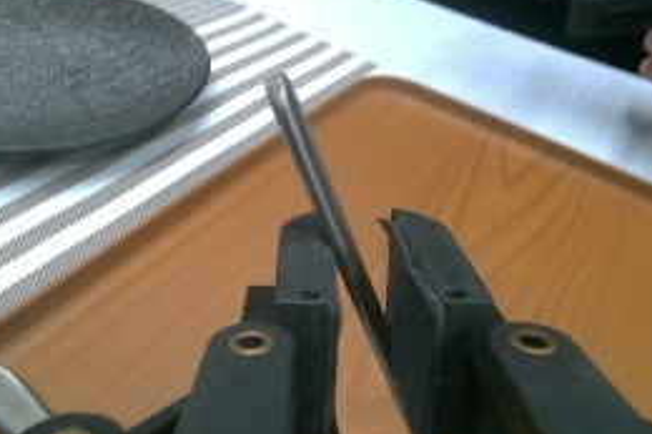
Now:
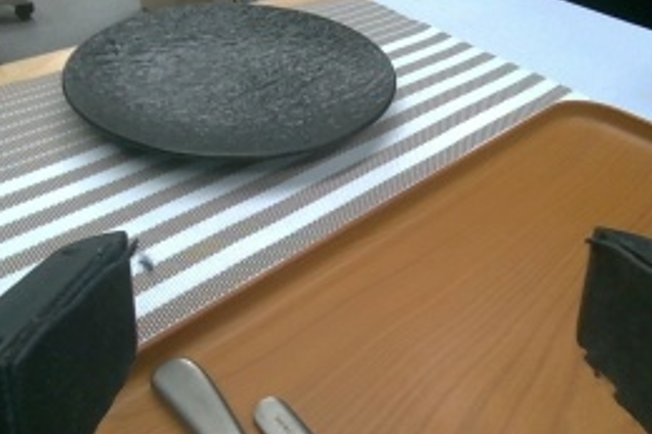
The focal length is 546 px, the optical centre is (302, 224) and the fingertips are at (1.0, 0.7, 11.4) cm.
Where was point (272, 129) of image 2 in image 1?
[83, 118]
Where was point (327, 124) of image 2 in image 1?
[141, 110]
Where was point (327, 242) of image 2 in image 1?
[142, 229]
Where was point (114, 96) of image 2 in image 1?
out of view
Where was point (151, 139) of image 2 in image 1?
out of view
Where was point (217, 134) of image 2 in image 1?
[22, 127]
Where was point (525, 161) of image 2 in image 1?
[335, 135]
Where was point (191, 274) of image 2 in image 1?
[1, 276]
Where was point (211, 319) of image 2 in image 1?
[18, 323]
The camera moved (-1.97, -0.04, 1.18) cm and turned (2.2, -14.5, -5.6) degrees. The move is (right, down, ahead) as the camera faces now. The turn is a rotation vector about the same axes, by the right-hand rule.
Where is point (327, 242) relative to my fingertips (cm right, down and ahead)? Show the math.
In image 1: (142, 229)
Lens distortion: small
With the camera's turn undone = (142, 229) rotated by (-2.2, 14.5, 5.6) degrees = (284, 241)
Disparity in x = 284 - 327 = -43 px
Pixels from centre = 284 - 302 = -18 px
Depth = (focal length * move right - pixels from centre * move ahead) / disparity = (546 * (-1.97) - (-18) * 1.18) / (-43) = (-1075.62 - (-21.24)) / (-43) = -1054.38 / (-43) = 24.5 cm
Right of the camera = (x - centre x) * depth / focal length = (327 - 302) * 24.5 / 546 = 1.1 cm
Down from the camera = (y - centre y) * depth / focal length = (242 - 224) * 24.5 / 546 = 0.8 cm
From the fingertips = (right, down, depth) - fingertips = (1.1, 0.8, 24.5) - (1.0, 0.7, 11.4) = (0.1, 0.1, 13.1) cm
Between the fingers? no
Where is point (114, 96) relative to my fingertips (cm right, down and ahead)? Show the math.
In image 1: out of view, so can't triangulate
Depth: about 32.2 cm
Right of the camera = (x - centre x) * depth / focal length = (114 - 302) * 32.2 / 546 = -11.1 cm
Down from the camera = (y - centre y) * depth / focal length = (96 - 224) * 32.2 / 546 = -7.5 cm
From the fingertips = (right, down, depth) - fingertips = (-11.1, -7.5, 32.2) - (1.0, 0.7, 11.4) = (-12.1, -8.2, 20.8) cm
Between the fingers? no
